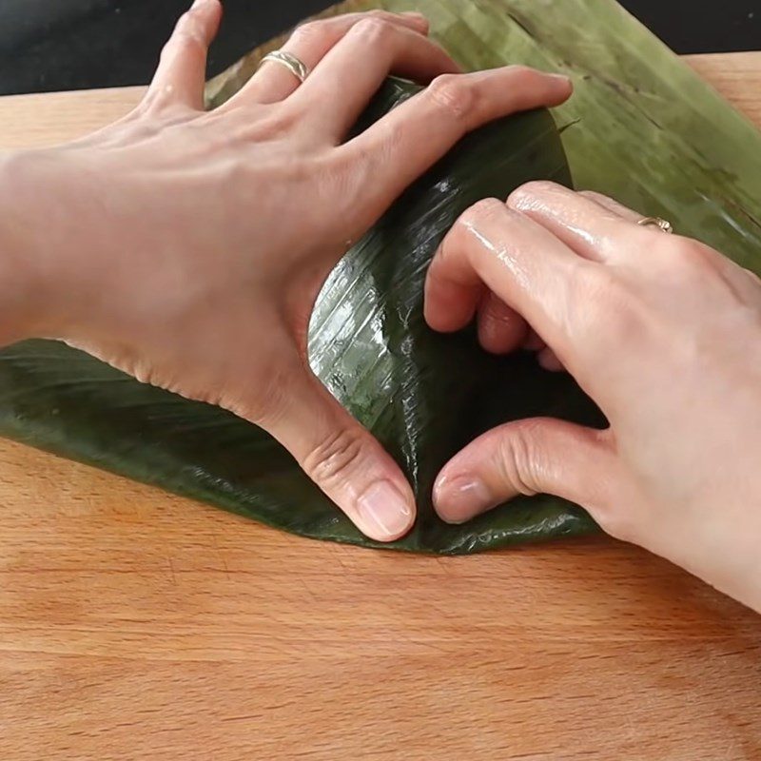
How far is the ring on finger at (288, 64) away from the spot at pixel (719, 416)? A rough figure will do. About 25 centimetres.
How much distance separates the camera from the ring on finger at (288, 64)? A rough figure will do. About 62 centimetres.
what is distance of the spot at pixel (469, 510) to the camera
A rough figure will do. About 56 centimetres.
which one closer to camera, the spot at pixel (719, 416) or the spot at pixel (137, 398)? The spot at pixel (719, 416).
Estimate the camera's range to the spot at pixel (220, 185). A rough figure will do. About 54 centimetres.
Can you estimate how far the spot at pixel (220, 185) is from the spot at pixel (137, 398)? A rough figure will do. About 9 centimetres.
